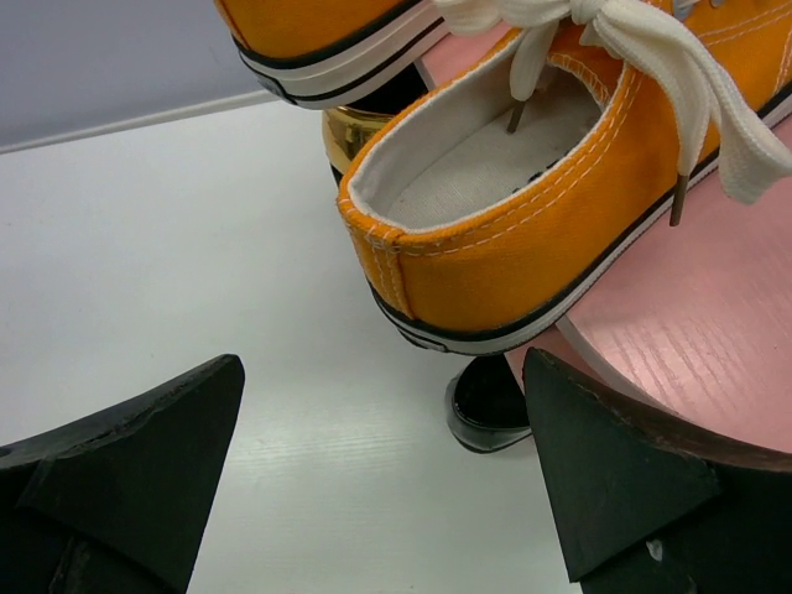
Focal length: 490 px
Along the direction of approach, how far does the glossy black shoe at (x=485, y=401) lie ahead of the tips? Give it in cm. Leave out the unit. 10.0
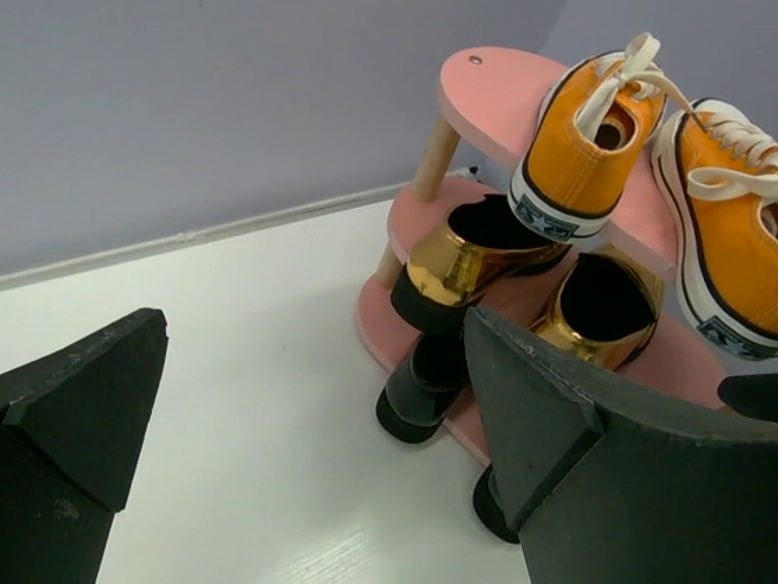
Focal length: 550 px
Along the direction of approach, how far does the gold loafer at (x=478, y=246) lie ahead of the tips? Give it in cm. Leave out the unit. 19.5
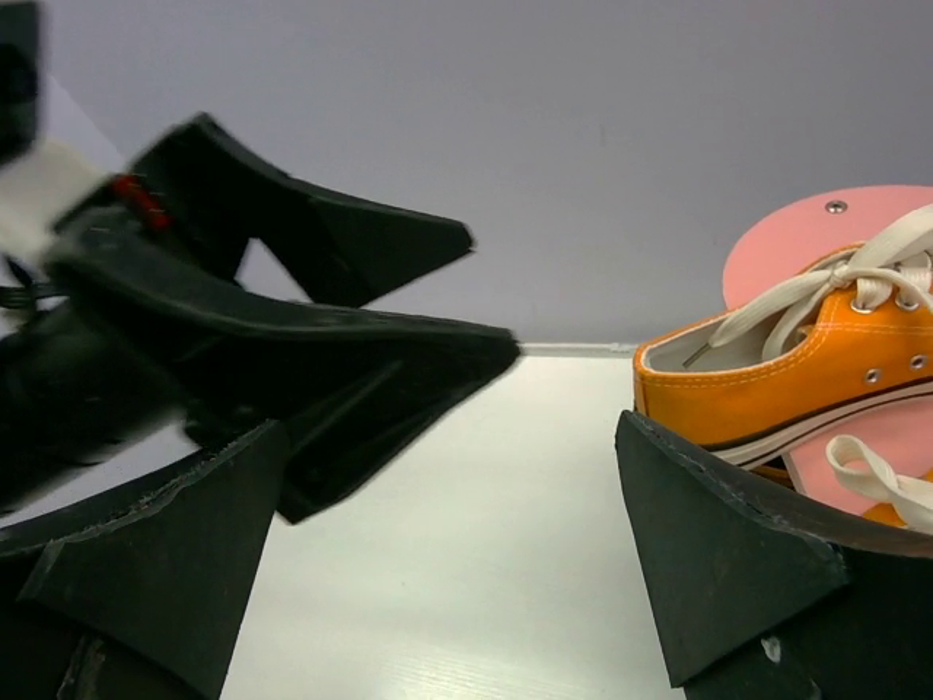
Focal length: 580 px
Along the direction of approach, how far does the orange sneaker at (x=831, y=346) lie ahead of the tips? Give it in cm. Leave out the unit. 7.6
